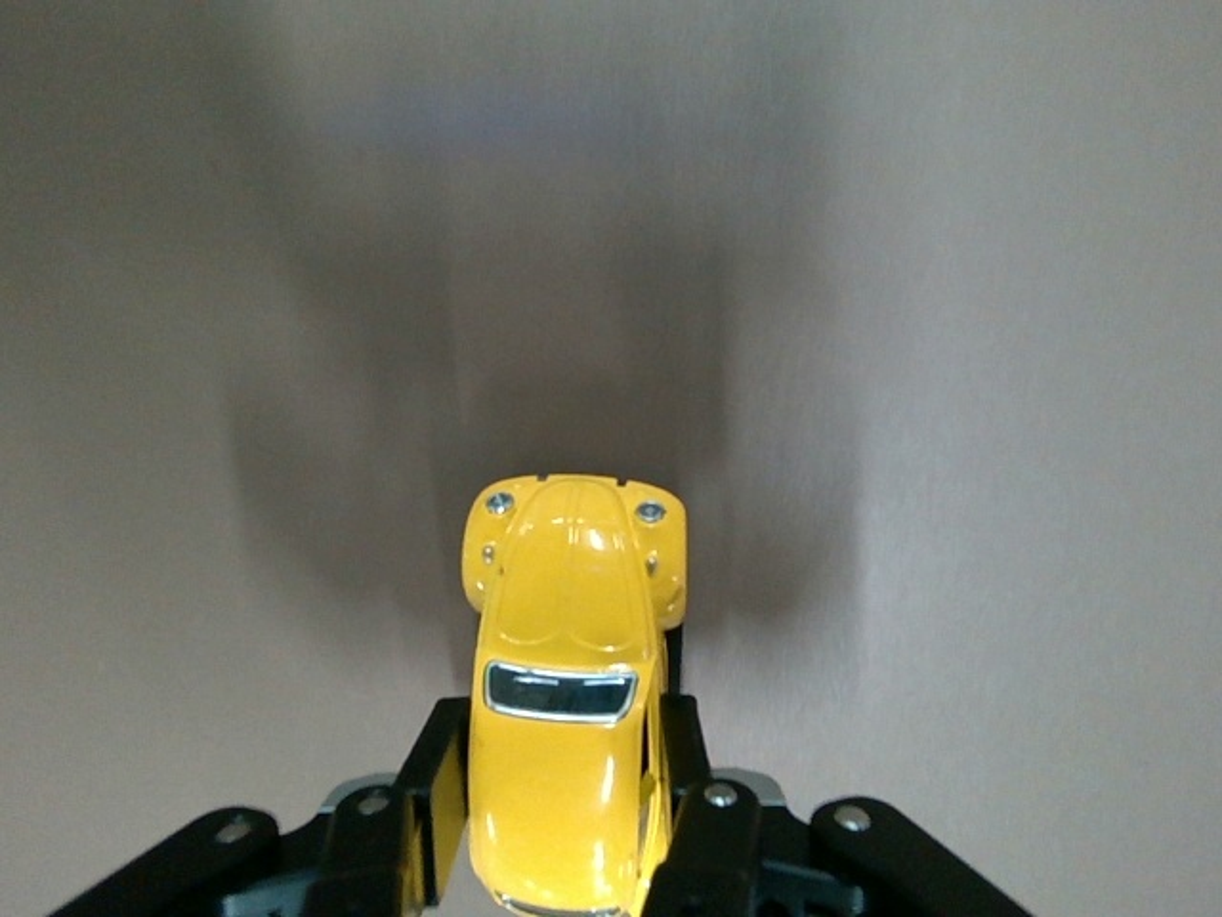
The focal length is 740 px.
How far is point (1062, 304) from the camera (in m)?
0.15
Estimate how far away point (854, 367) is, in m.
0.15
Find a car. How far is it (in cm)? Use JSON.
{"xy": [568, 709], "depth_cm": 13.3}
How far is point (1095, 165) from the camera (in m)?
0.14
